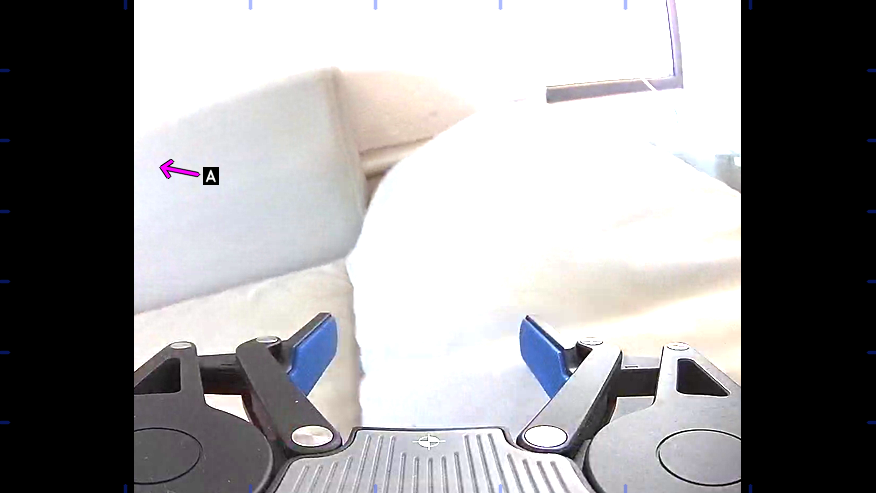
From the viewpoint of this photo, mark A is 16.8 inches away.
